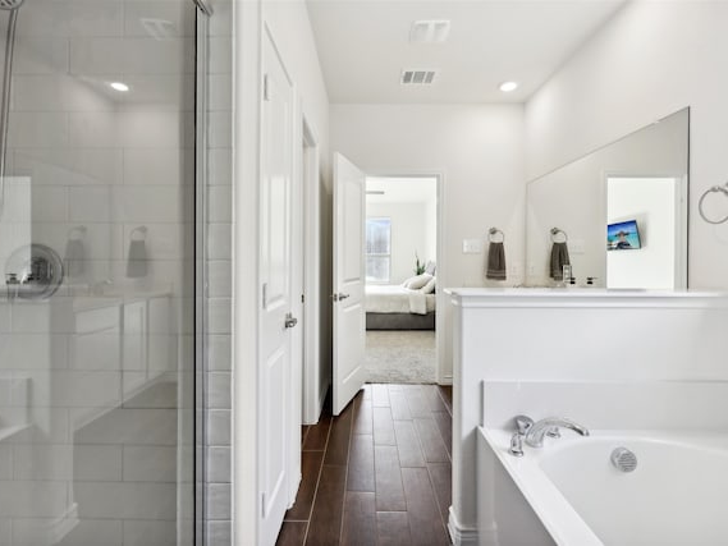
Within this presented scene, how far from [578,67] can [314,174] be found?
81.3 inches

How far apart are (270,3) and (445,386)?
3.25m

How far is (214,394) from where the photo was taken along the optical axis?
4.20 feet

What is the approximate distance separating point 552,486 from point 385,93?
3.40 m

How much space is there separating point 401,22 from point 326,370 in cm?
272

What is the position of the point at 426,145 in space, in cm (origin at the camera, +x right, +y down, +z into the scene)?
(59, -122, 400)

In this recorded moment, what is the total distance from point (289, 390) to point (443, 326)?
7.31ft

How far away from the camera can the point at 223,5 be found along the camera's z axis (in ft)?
4.12

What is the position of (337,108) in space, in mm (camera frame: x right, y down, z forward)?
(-255, -1563, 3978)

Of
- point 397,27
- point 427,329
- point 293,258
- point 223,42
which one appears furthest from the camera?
point 427,329

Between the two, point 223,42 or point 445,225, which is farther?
point 445,225

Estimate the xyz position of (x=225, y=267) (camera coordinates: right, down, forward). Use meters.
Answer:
(-0.42, -0.02, 1.27)

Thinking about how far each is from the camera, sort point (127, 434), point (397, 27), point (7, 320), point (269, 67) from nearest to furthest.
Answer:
point (7, 320) < point (127, 434) < point (269, 67) < point (397, 27)

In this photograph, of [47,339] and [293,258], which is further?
[293,258]

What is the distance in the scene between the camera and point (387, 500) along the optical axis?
6.58ft

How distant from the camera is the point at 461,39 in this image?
289cm

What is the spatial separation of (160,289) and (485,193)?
347 centimetres

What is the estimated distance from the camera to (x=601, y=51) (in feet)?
9.06

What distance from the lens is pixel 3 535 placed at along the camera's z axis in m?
0.64

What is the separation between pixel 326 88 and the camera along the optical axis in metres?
3.69

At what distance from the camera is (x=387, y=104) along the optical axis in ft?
13.0

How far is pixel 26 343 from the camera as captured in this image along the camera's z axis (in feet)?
2.19

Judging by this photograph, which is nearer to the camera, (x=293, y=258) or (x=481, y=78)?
(x=293, y=258)
